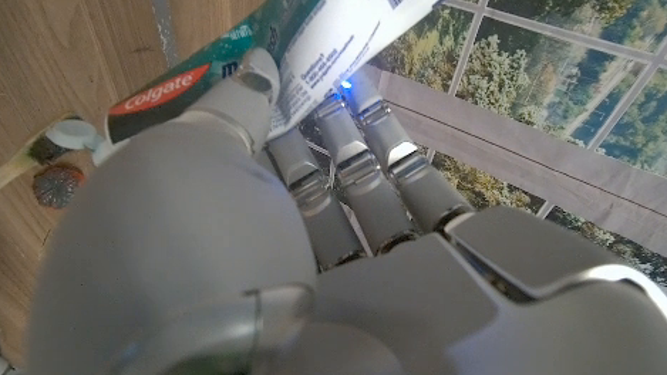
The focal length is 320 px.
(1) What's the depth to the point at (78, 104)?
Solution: 332 millimetres.
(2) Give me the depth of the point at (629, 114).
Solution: 375 millimetres.
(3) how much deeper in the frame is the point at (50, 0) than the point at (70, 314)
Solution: 230 millimetres.
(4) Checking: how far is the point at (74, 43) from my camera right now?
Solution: 305 millimetres.
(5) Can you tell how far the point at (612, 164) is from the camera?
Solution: 411 millimetres.
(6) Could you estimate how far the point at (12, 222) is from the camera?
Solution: 331 millimetres.
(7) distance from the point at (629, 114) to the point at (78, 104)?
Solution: 620 millimetres.
